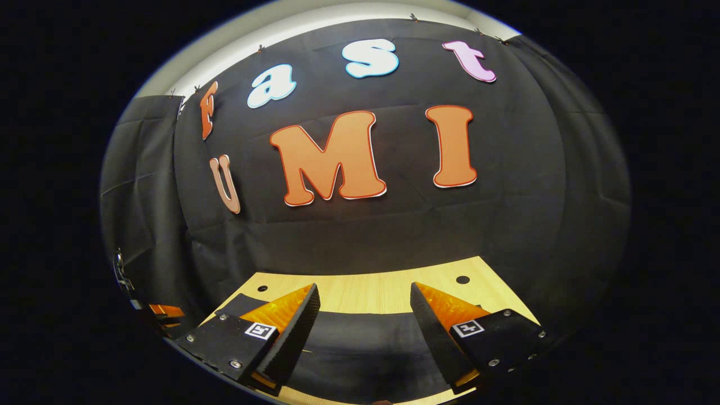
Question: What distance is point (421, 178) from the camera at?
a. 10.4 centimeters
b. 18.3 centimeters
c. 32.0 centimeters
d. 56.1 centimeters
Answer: d

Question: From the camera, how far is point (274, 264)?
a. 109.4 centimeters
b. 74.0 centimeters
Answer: b

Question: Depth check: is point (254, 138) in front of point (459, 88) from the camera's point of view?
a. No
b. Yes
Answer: a

